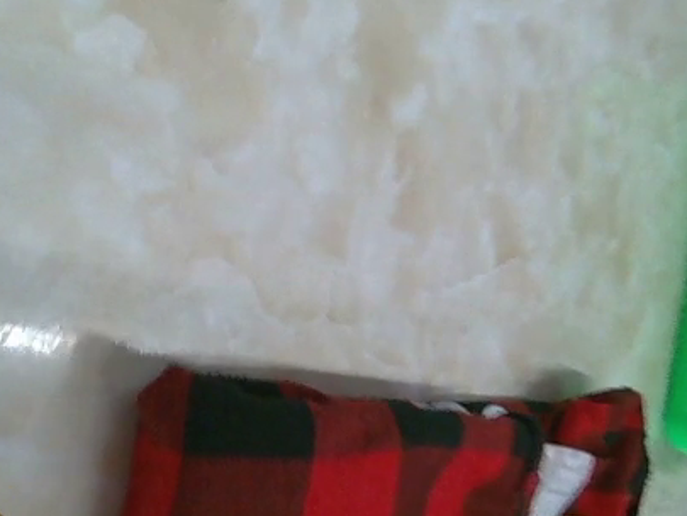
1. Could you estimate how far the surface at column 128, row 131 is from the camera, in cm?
Close to 18.2 cm.
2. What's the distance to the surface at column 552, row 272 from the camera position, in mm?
The surface at column 552, row 272 sits about 393 mm away.
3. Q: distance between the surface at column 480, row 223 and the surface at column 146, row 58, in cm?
The distance is about 19.1 cm.
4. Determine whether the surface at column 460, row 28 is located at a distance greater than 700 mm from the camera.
no
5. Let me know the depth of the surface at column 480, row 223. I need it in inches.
Roughly 12.9 in.
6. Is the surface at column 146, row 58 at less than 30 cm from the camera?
yes
